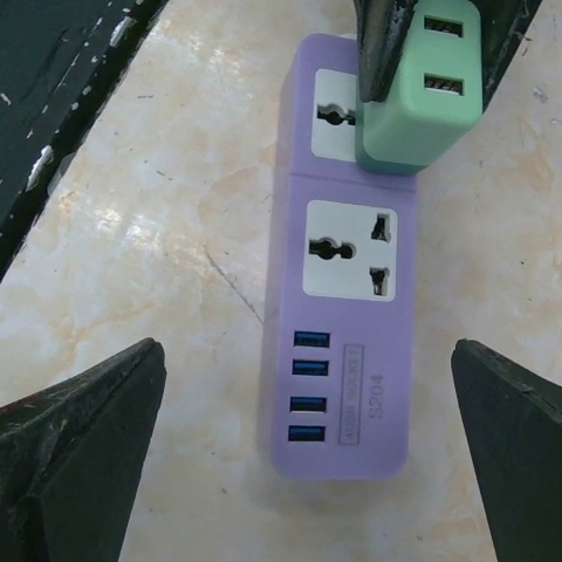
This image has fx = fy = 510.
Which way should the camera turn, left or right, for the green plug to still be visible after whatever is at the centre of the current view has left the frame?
right

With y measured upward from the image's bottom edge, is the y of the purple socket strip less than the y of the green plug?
yes

